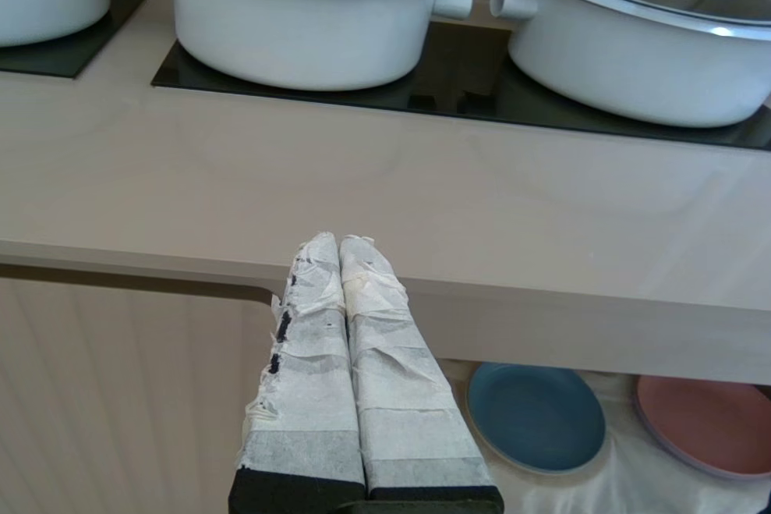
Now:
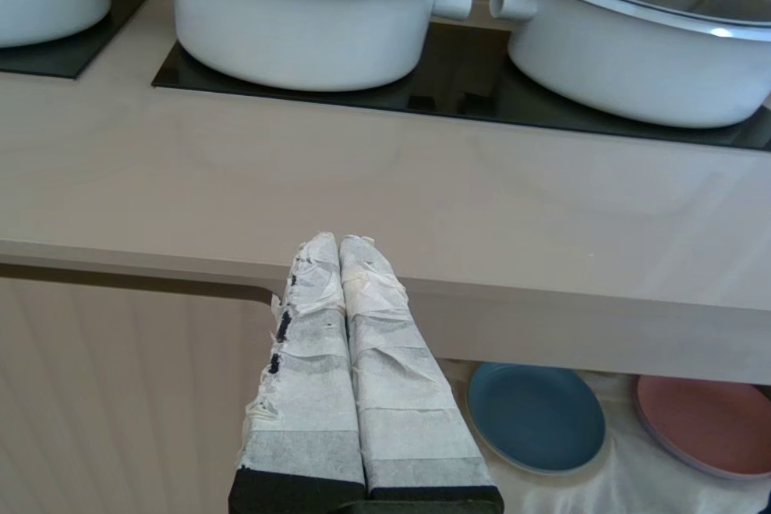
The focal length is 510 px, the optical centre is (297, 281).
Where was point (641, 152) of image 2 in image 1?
[642, 152]
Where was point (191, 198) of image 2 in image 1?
[191, 198]
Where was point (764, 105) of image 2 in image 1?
[765, 104]
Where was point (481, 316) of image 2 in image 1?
[481, 316]
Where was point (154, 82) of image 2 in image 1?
[154, 81]
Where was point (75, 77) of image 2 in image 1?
[74, 77]
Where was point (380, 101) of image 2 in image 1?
[380, 101]
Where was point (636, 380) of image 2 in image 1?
[637, 380]
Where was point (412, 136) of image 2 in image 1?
[413, 136]
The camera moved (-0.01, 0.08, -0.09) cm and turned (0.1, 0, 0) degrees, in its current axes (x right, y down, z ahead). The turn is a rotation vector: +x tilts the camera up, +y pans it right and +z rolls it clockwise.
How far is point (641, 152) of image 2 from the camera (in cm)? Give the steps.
Match in image 1: (642, 152)
Lens distortion: small
Corrected for the turn = (642, 152) rotated by (-0.1, 0, 0) degrees = (642, 153)
Shift in x = 642 − 641 = 1 px, too small to triangulate
Depth by eye ≈ 55.6 cm
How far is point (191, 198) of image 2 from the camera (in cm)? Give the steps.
Match in image 1: (191, 198)
Lens distortion: small
Corrected for the turn = (191, 198) rotated by (-0.1, 0, 0) degrees = (191, 199)
Shift in y = 199 − 198 = 1 px, too small to triangulate
Depth by eye ≈ 41.3 cm
